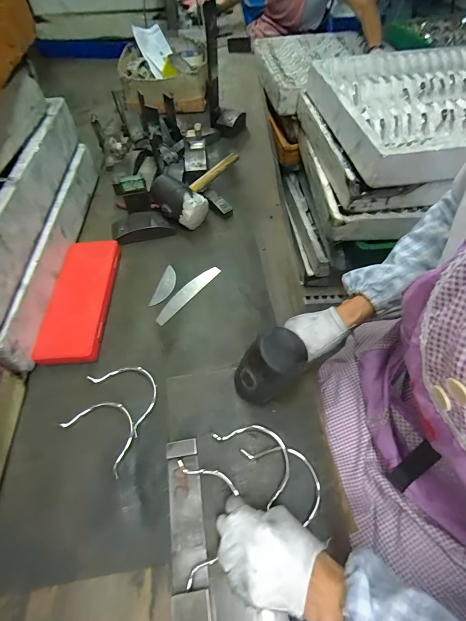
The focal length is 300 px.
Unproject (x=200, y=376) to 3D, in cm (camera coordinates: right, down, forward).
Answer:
(-5.1, 10.3, 47.8)

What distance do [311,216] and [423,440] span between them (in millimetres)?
983

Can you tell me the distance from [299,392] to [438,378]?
22.7cm

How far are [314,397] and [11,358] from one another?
450 millimetres

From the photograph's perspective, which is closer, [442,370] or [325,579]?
[442,370]

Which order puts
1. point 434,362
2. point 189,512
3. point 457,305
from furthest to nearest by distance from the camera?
point 189,512 > point 434,362 > point 457,305

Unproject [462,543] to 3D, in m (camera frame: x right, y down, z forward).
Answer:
(0.282, 0.287, 0.386)

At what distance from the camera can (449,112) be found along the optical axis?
759 mm

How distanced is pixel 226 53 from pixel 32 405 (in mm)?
1769

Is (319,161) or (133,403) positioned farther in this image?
(319,161)

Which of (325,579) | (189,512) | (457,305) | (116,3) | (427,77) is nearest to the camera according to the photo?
(457,305)

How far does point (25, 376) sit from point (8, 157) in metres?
0.35

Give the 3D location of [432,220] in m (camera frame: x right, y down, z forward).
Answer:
(0.277, -0.125, 0.423)

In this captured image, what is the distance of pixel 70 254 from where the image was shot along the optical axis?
0.58 metres

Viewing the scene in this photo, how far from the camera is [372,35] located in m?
1.45

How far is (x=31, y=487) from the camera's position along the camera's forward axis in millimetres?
397

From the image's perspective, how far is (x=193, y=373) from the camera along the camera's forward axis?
0.48 m

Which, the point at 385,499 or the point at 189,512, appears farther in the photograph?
the point at 385,499

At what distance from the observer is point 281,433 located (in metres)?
0.43

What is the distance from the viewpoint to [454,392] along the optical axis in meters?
0.22

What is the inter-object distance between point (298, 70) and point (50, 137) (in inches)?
45.83

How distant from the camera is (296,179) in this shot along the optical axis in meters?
1.36

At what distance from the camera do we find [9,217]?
0.45 meters
